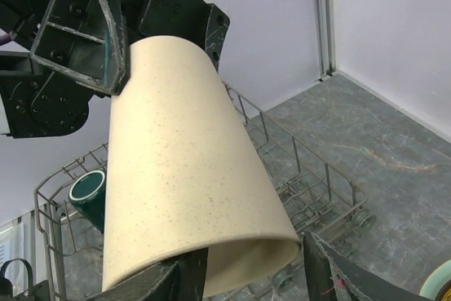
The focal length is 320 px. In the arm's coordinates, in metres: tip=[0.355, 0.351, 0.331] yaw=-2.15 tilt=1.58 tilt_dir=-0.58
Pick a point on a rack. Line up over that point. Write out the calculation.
Rack: at (323, 201)
Going straight down, the gripper lands at: (255, 240)
Gap right in the picture ≈ 0.053 m
Gap up in the picture ≈ 0.264 m
Picture right, in the arm's axes = (cos(yaw), sin(yaw)) = (cos(-2.15), sin(-2.15)) = (-0.547, -0.837)
Picture up, in the arm's axes = (-sin(yaw), cos(yaw)) = (0.837, -0.547)
Move = gap right · picture right + gap up · picture up = 0.053 · (-0.547, -0.837) + 0.264 · (0.837, -0.547) = (0.192, -0.189) m
Goal = tip + move = (0.355, 0.351) + (0.192, -0.189) = (0.547, 0.162) m
Length of the move = √(0.192² + (-0.189)²) = 0.269 m
Already lined up (within 0.02 m)? 0.269 ≥ 0.02, so no
